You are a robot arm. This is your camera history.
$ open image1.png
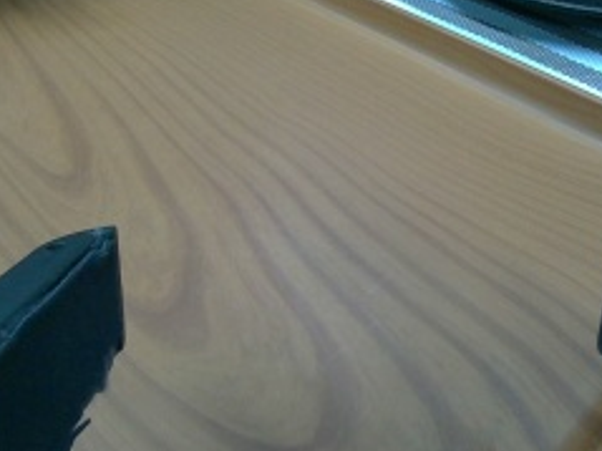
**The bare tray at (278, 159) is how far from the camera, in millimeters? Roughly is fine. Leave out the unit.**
190

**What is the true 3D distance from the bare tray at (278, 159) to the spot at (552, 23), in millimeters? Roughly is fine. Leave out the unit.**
143

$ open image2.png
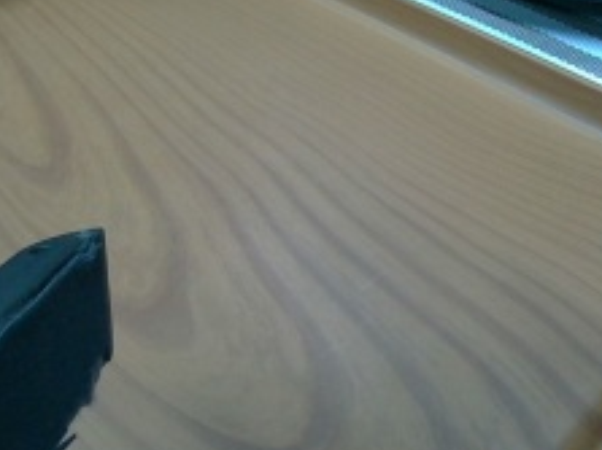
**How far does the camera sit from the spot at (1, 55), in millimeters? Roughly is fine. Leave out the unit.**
243

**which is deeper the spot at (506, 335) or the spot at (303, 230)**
spot at (303, 230)

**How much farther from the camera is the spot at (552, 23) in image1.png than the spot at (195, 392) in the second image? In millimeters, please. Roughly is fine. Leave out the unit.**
95

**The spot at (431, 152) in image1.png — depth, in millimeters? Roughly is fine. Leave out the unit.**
186

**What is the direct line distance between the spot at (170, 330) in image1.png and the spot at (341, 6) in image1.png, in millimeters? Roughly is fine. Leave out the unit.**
168

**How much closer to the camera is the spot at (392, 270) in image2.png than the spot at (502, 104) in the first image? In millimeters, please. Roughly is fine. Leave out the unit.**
39

